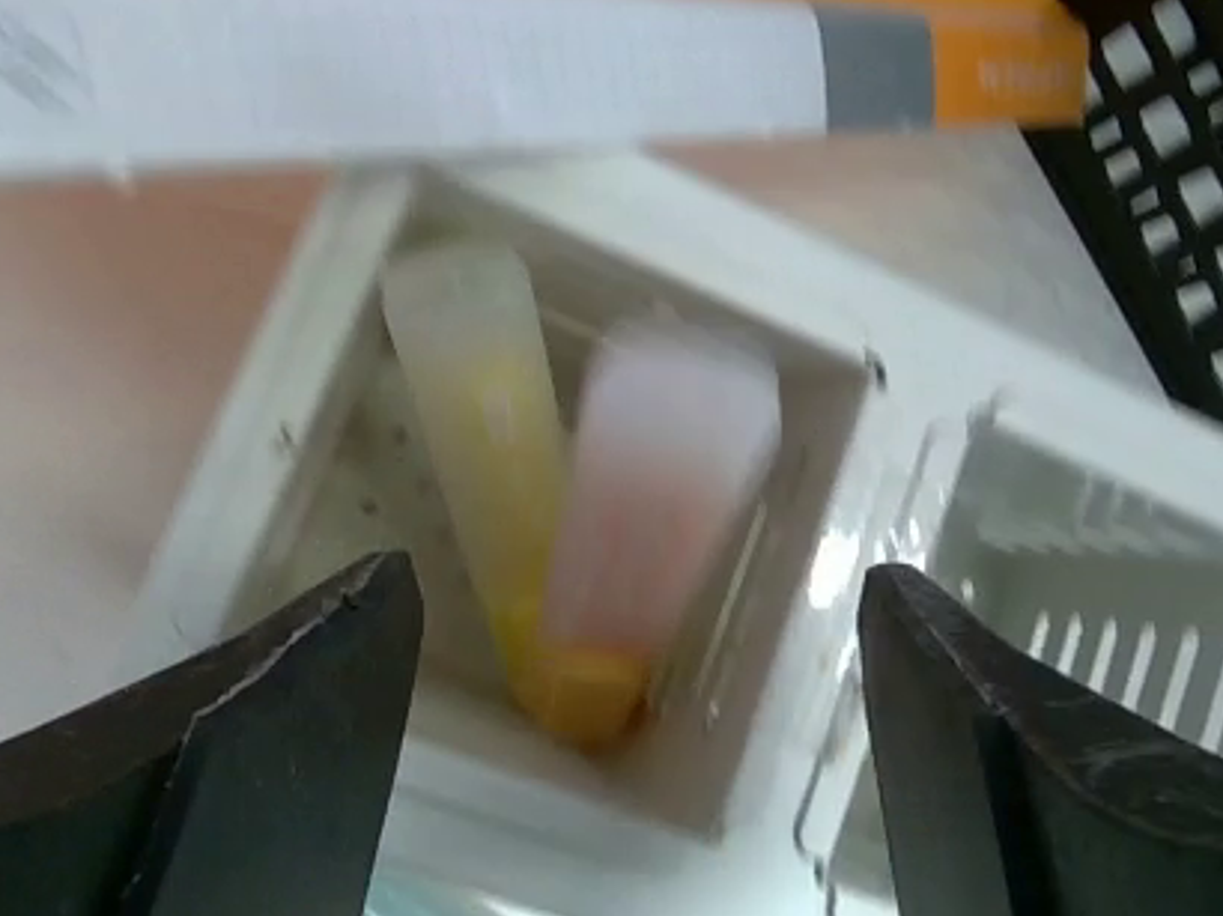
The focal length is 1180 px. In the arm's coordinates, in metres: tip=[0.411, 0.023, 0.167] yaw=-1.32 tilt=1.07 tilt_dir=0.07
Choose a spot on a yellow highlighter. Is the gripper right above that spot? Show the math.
Yellow highlighter: pixel (475, 431)
Spot straight below the gripper: (562, 598)
Error right in the picture ≈ -0.017 m
Error up in the picture ≈ 0.024 m
Picture right, in the arm's axes = (cos(yaw), sin(yaw)) = (cos(-1.32), sin(-1.32)) = (0.248, -0.969)
Picture up, in the arm's axes = (-sin(yaw), cos(yaw)) = (0.969, 0.248)
Move = error right · picture right + error up · picture up = -0.017 · (0.248, -0.969) + 0.024 · (0.969, 0.248) = (0.019, 0.022) m
Goal = tip + move = (0.411, 0.023) + (0.019, 0.022) = (0.430, 0.045) m
Length of the move = √(0.019² + 0.022²) = 0.029 m
Lined up (within 0.02 m)? 0.029 ≥ 0.02, so no
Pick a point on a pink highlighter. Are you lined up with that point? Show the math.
Pink highlighter: pixel (672, 490)
Spot straight below the gripper: (562, 598)
Error right in the picture ≈ 0.013 m
Error up in the picture ≈ 0.015 m
Picture right, in the arm's axes = (cos(yaw), sin(yaw)) = (cos(-1.32), sin(-1.32)) = (0.248, -0.969)
Picture up, in the arm's axes = (-sin(yaw), cos(yaw)) = (0.969, 0.248)
Move = error right · picture right + error up · picture up = 0.013 · (0.248, -0.969) + 0.015 · (0.969, 0.248) = (0.018, -0.009) m
Goal = tip + move = (0.411, 0.023) + (0.018, -0.009) = (0.429, 0.014) m
Length of the move = √(0.018² + (-0.009)²) = 0.02012 m
Lined up (within 0.02 m)? 0.02012 ≥ 0.02, so no
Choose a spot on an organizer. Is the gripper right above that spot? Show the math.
Organizer: pixel (1146, 595)
Spot straight below the gripper: (562, 598)
Error right in the picture ≈ 0.126 m
Error up in the picture ≈ 0.002 m
Picture right, in the arm's axes = (cos(yaw), sin(yaw)) = (cos(-1.32), sin(-1.32)) = (0.248, -0.969)
Picture up, in the arm's axes = (-sin(yaw), cos(yaw)) = (0.969, 0.248)
Move = error right · picture right + error up · picture up = 0.126 · (0.248, -0.969) + 0.002 · (0.969, 0.248) = (0.033, -0.122) m
Goal = tip + move = (0.411, 0.023) + (0.033, -0.122) = (0.444, -0.099) m
Length of the move = √(0.033² + (-0.122)²) = 0.126 m
Lined up (within 0.02 m)? 0.126 ≥ 0.02, so no
